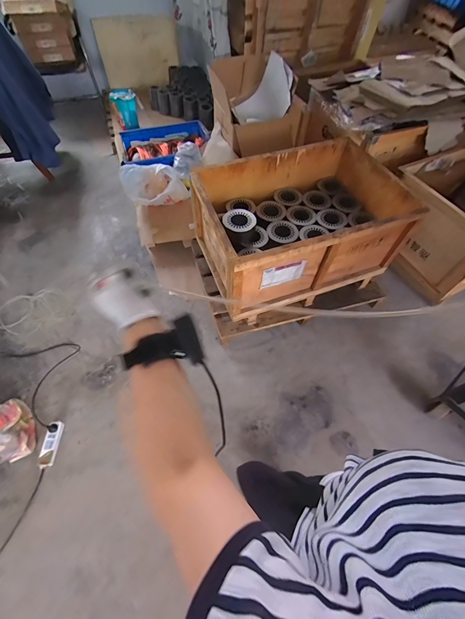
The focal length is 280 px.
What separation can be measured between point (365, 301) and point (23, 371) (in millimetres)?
2016

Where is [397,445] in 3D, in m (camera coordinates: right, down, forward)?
(0.814, 0.670, 1.398)

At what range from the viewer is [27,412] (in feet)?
4.382

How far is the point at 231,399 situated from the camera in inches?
54.93

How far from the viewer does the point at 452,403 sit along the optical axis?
1291 mm

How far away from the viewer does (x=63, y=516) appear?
1.151 m

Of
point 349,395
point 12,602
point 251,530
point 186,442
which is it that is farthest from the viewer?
point 349,395

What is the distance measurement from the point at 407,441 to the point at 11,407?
1.882 m

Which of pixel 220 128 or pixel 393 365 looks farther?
pixel 220 128

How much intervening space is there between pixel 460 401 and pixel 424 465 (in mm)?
1327

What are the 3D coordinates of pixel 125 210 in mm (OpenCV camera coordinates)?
(-912, -842, 2409)

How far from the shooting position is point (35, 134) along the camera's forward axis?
2.052m

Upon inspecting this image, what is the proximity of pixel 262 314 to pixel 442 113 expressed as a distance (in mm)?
1956

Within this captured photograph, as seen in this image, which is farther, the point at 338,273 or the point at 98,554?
the point at 338,273

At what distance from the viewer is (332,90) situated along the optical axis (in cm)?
173.2

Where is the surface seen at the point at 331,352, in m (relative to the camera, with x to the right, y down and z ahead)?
(0.572, 0.248, 1.639)

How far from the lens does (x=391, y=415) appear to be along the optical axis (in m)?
1.487

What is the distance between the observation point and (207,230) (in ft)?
4.773

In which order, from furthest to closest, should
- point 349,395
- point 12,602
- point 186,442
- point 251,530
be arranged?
point 349,395
point 12,602
point 186,442
point 251,530

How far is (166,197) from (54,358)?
1224mm

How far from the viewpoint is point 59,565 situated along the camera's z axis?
109.6 centimetres

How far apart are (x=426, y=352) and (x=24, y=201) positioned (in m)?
2.986

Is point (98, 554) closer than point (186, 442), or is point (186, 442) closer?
point (186, 442)
